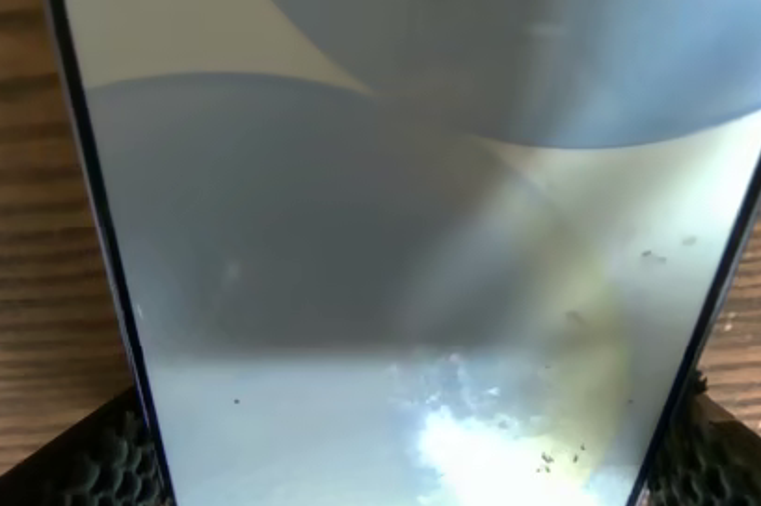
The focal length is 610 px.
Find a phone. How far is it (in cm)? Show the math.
Location: (438, 205)
Edge pixels: (95, 217), (754, 217)
Apparent size = 754 − 95 = 659 px
Physical size ≈ 7.7 cm
Distance = focal length × physical size ÷ apparent size = 610 × 7.7 ÷ 659 = 7.1 cm
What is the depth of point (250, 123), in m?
0.064
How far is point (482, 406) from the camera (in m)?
0.084
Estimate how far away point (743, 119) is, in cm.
6.3
